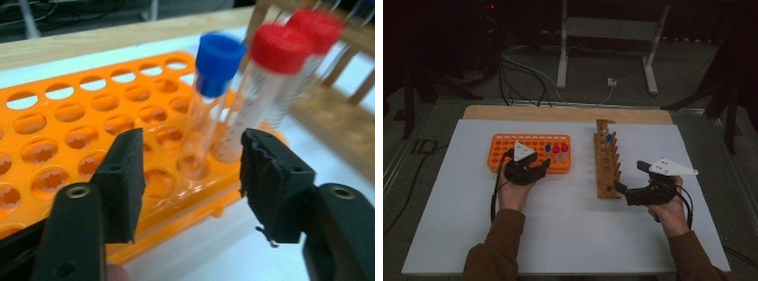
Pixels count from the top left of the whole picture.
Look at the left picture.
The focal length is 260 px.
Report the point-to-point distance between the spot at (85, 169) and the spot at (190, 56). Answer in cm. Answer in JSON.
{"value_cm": 13.1}

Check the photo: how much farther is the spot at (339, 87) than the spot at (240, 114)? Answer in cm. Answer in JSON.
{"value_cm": 18.7}

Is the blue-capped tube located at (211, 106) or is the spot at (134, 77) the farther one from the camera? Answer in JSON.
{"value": "spot at (134, 77)"}

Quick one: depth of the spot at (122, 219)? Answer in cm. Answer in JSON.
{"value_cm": 7.5}

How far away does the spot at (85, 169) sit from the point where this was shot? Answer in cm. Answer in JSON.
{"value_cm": 12.6}

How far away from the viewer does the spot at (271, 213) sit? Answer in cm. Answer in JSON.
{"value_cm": 7.9}

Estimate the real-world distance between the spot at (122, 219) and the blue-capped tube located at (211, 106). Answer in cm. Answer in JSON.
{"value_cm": 5.5}

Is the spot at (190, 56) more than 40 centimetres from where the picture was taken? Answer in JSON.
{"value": false}

